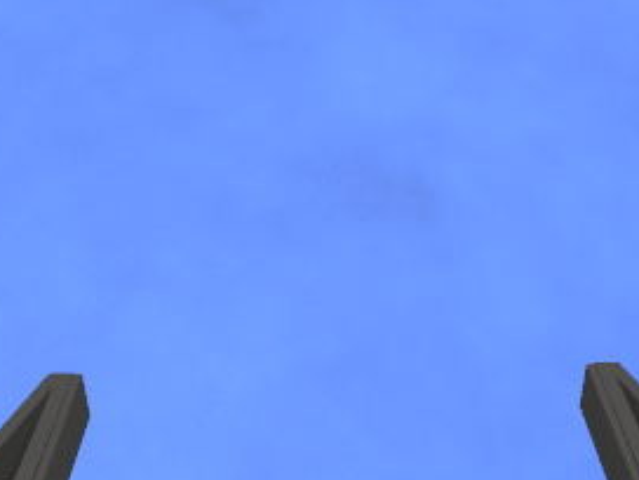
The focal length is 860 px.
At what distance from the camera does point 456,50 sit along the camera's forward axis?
0.289 meters

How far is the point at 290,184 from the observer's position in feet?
0.828

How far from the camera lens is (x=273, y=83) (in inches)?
10.63

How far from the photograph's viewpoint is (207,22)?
0.278 meters

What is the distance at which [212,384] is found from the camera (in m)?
0.220

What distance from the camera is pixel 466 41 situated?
292 millimetres

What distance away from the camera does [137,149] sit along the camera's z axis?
0.250 metres

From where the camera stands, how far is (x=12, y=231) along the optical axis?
0.232m
